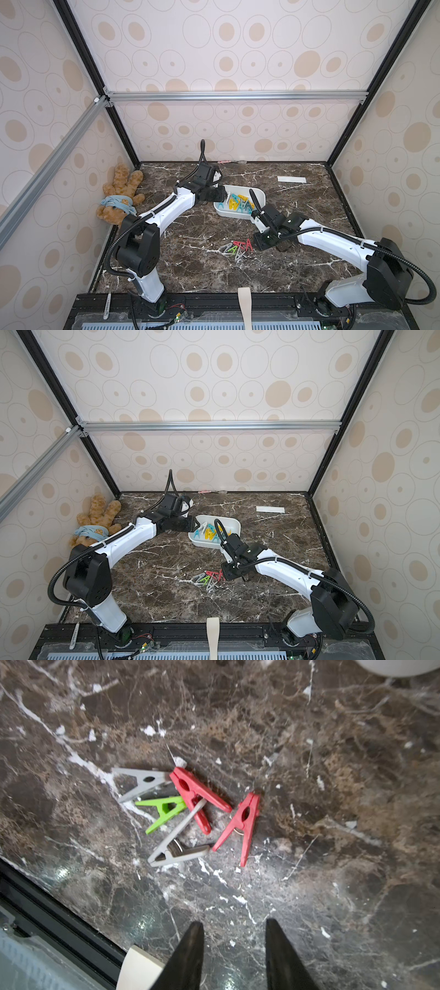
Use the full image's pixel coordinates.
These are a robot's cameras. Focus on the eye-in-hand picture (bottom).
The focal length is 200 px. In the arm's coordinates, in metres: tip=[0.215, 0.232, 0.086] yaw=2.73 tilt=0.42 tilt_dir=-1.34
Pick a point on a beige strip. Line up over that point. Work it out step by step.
Beige strip: pixel (137, 970)
Where the gripper would land: (256, 871)
Error right in the picture ≈ -0.130 m
Error up in the picture ≈ -0.120 m
Picture right, in the arm's axes = (cos(yaw), sin(yaw)) = (cos(2.73), sin(2.73)) = (-0.916, 0.400)
Picture up, in the arm's axes = (-sin(yaw), cos(yaw)) = (-0.400, -0.916)
Move = error right × picture right + error up × picture up = -0.130 × (-0.916, 0.400) + (-0.120) × (-0.400, -0.916) = (0.167, 0.058) m
Target = tip + move = (0.215, 0.232) + (0.167, 0.058) = (0.382, 0.290) m
Distance to move = √(0.167² + 0.058²) = 0.177 m
Lined up before the move (within 0.02 m)? 0.177 ≥ 0.02, so no
